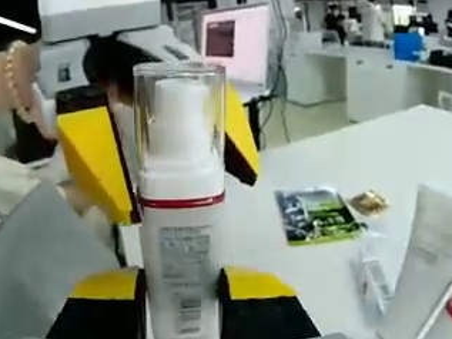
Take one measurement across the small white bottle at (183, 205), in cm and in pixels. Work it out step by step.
Actual size ≈ 2.5 cm
Endpoints: (140, 205), (223, 205)
Apparent size = 223 - 140 = 83 px
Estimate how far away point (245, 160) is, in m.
0.11
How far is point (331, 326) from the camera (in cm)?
25.5
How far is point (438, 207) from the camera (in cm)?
14.9
